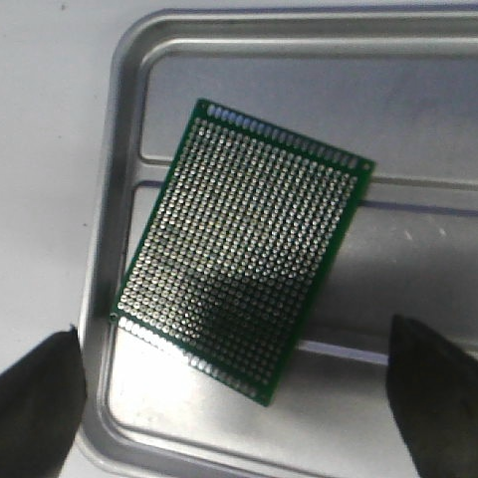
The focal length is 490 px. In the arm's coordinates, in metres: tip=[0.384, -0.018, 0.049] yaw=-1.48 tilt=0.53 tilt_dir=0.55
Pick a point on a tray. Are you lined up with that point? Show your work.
Tray: pixel (435, 95)
Spot straight below the gripper: (268, 342)
Offset right in the picture ≈ 0.053 m
Offset up in the picture ≈ 0.073 m
Picture right, in the arm's axes = (cos(yaw), sin(yaw)) = (cos(-1.48), sin(-1.48)) = (0.091, -0.996)
Picture up, in the arm's axes = (-sin(yaw), cos(yaw)) = (0.996, 0.091)
Move = offset right · picture right + offset up · picture up = 0.053 · (0.091, -0.996) + 0.073 · (0.996, 0.091) = (0.078, -0.046) m
Goal = tip + move = (0.384, -0.018) + (0.078, -0.046) = (0.462, -0.064) m
Length of the move = √(0.078² + (-0.046)²) = 0.091 m
Lined up (within 0.02 m)? 0.091 ≥ 0.02, so no
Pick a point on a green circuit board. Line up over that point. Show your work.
Green circuit board: pixel (256, 203)
Spot straight below the gripper: (268, 342)
Offset right in the picture ≈ -0.002 m
Offset up in the picture ≈ 0.044 m
Picture right, in the arm's axes = (cos(yaw), sin(yaw)) = (cos(-1.48), sin(-1.48)) = (0.091, -0.996)
Picture up, in the arm's axes = (-sin(yaw), cos(yaw)) = (0.996, 0.091)
Move = offset right · picture right + offset up · picture up = -0.002 · (0.091, -0.996) + 0.044 · (0.996, 0.091) = (0.044, 0.006) m
Goal = tip + move = (0.384, -0.018) + (0.044, 0.006) = (0.428, -0.012) m
Length of the move = √(0.044² + 0.006²) = 0.044 m
Lined up already (within 0.02 m)? 0.044 ≥ 0.02, so no
